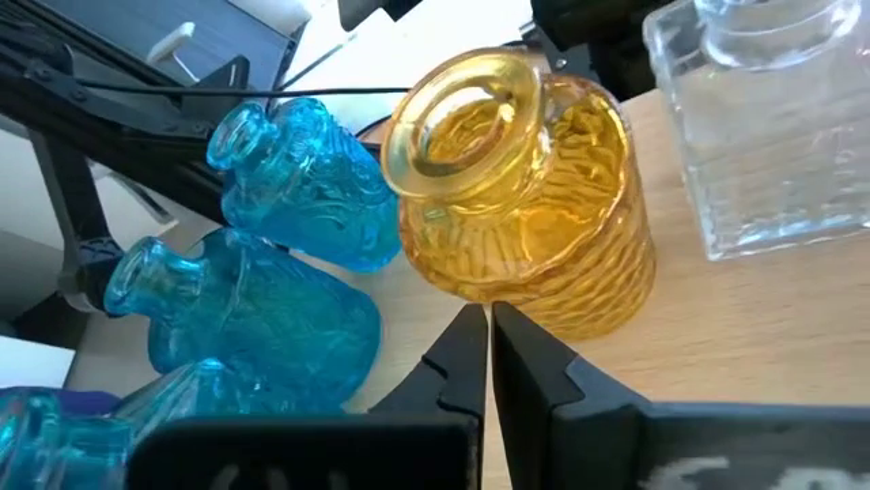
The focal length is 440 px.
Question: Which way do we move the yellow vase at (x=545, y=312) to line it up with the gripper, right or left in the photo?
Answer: left

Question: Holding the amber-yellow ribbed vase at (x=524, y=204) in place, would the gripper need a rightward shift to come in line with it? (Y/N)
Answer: Y

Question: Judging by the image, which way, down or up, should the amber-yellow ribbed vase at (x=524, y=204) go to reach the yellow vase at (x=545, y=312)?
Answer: down

